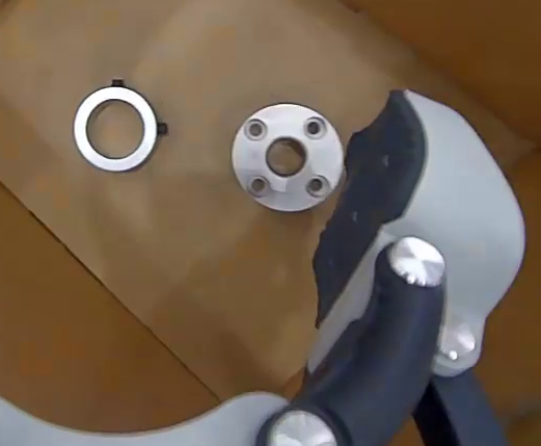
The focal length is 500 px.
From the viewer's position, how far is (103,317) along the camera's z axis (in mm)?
276

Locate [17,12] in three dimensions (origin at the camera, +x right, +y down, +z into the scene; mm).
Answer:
(-156, -127, 266)

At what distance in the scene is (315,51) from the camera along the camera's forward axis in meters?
0.279

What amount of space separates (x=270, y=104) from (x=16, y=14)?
0.555 ft

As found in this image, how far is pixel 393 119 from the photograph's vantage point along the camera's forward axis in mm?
100

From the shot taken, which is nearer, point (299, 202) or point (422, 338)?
point (422, 338)

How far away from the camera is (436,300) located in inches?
3.15

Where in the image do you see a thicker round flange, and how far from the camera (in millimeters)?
(287,156), 277 millimeters

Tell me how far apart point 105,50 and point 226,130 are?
88 millimetres

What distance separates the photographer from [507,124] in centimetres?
28.8

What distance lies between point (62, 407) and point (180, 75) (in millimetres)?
179

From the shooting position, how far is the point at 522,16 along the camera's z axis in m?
0.179

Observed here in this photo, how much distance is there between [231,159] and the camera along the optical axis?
0.949 feet

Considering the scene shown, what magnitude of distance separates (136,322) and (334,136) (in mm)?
157

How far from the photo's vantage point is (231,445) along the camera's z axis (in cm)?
6.5

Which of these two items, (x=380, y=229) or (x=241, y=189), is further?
(x=241, y=189)

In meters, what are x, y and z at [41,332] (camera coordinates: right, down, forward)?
(-0.104, 0.052, 0.223)

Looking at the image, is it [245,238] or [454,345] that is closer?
[454,345]
